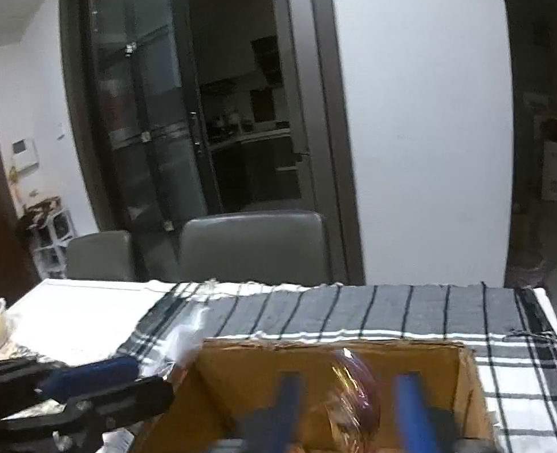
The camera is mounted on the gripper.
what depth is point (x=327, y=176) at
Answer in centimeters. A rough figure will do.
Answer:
About 148 cm from the camera.
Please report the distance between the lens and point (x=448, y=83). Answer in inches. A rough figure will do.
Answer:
41 in from the camera.
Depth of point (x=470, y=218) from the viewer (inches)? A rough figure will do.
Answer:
Depth: 47 in.
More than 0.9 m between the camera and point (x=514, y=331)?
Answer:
No.
